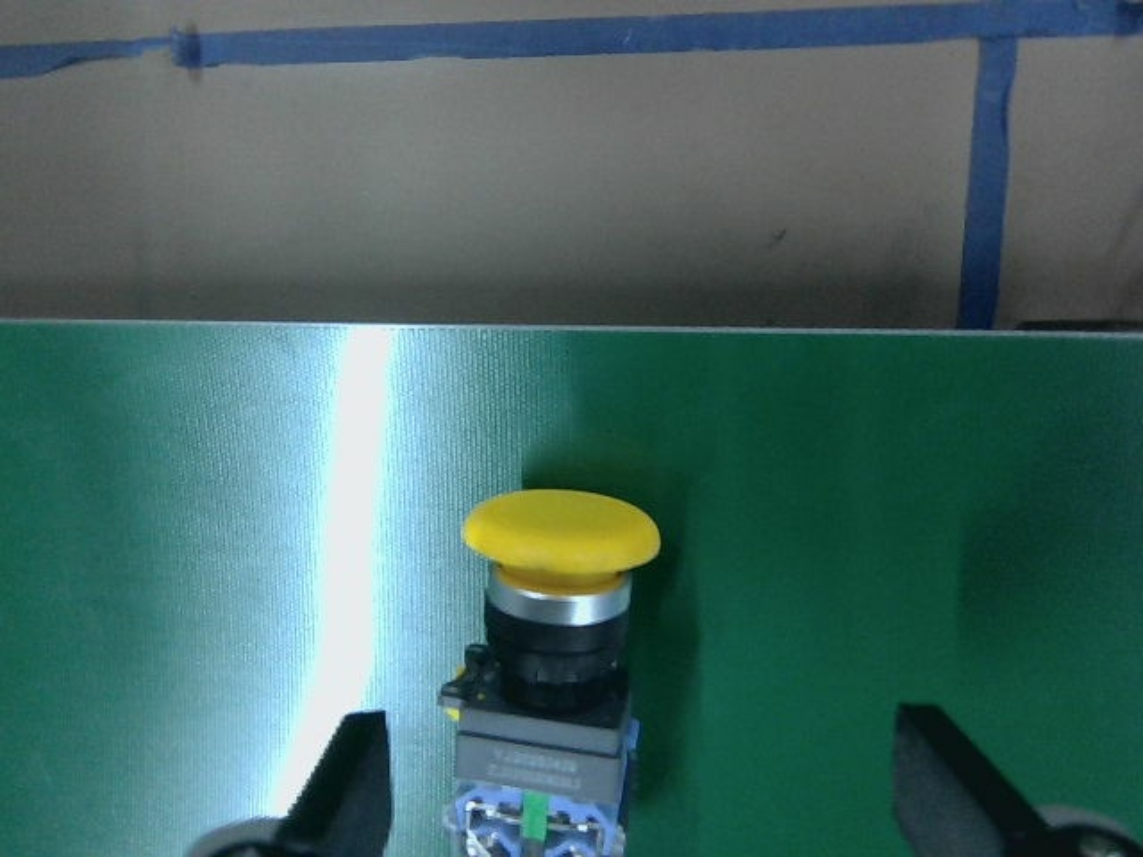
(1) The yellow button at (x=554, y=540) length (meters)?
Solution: 0.040 m
